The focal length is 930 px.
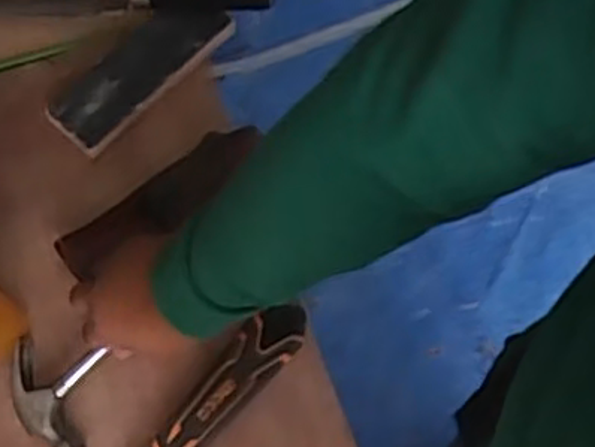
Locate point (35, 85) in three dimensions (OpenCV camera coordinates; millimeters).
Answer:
(-224, -118, 804)

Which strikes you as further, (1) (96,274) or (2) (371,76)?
(1) (96,274)

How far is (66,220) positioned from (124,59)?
0.482 ft

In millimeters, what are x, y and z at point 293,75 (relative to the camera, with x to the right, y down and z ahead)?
(-6, -237, 1491)

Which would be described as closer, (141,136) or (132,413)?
(132,413)

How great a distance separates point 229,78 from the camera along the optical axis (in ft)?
4.878

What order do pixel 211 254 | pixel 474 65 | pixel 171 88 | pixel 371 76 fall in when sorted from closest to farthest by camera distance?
pixel 474 65, pixel 371 76, pixel 211 254, pixel 171 88

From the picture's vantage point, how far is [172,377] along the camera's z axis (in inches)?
29.32

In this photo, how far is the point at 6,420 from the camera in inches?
28.54

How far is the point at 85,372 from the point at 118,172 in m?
0.180

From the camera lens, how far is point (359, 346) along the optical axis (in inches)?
53.31

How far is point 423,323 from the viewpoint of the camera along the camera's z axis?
1.360 meters

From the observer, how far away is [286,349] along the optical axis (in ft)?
2.399

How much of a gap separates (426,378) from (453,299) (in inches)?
4.98

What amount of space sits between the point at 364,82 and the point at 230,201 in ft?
0.544

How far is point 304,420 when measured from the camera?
0.726 metres

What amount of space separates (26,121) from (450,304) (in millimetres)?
744

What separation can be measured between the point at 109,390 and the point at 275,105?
0.842 meters

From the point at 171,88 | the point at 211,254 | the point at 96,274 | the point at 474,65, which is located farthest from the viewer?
the point at 171,88

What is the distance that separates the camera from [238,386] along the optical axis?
71.9 centimetres

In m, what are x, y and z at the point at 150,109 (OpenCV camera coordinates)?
(-0.127, -0.098, 0.809)

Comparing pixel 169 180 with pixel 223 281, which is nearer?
pixel 223 281

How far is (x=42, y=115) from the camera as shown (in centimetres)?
80.4
